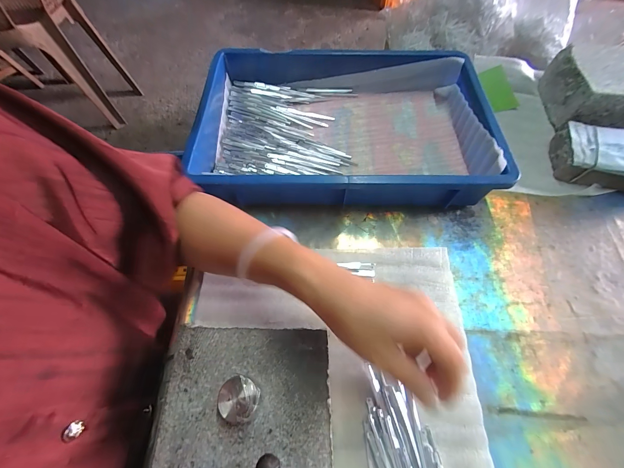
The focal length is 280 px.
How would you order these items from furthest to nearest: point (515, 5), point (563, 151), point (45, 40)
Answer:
point (45, 40)
point (515, 5)
point (563, 151)

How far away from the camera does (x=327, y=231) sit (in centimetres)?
40.3

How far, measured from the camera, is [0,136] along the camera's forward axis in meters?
0.181

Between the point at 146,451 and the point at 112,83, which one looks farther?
the point at 112,83

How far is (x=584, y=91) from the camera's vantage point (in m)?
0.443

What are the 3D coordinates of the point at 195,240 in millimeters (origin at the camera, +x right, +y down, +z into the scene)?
(-113, 6, 274)

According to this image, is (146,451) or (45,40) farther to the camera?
(45,40)

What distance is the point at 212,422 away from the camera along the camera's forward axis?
24.8 centimetres

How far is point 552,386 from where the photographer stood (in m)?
0.307

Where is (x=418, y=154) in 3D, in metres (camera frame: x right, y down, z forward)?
(0.177, -0.132, 0.468)

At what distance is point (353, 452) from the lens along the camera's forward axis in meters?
0.281

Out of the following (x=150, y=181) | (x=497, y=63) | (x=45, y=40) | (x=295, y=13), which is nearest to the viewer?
(x=150, y=181)

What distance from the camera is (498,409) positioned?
298 mm

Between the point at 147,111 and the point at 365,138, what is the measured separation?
4.521ft

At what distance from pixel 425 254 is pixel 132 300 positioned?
350 millimetres

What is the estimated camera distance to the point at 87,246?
227 millimetres

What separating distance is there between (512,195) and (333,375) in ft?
1.222

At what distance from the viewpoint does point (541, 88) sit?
1.762 feet

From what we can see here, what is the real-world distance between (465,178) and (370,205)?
0.419 feet

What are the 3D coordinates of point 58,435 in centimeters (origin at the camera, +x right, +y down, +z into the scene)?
(-17.4, 13.9, 19.5)

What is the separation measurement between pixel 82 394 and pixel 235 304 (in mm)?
164

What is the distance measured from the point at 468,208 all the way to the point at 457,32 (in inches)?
31.11

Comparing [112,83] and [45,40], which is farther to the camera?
[112,83]
